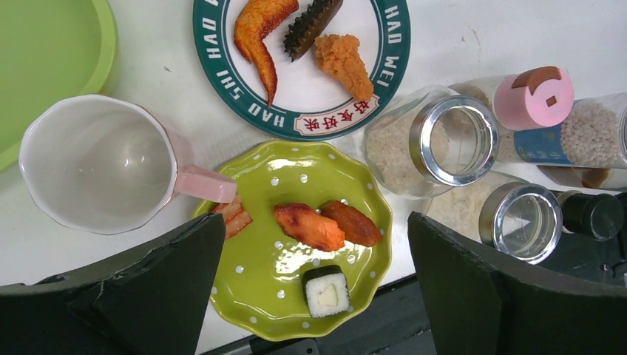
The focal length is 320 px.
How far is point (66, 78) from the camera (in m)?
0.28
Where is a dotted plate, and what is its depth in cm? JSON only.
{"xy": [296, 244], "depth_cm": 32.0}
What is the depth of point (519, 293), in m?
0.07
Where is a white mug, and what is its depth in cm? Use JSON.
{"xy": [96, 163], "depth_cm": 24.5}
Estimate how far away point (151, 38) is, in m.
0.29
